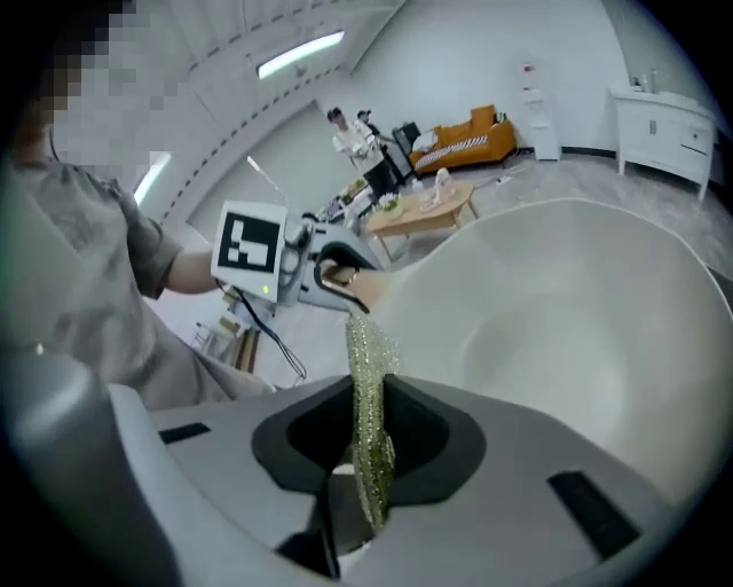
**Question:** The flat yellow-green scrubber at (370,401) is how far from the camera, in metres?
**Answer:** It's 0.083 metres away.

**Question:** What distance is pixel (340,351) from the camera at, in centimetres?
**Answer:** Pixel (340,351) sits about 155.9 centimetres away.

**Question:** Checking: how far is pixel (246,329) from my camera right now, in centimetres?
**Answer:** The camera is 319.1 centimetres from pixel (246,329).

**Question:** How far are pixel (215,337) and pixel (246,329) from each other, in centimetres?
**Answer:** I'd say 74.1 centimetres.

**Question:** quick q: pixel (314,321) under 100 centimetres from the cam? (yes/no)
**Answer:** no

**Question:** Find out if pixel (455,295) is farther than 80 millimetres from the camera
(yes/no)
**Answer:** yes

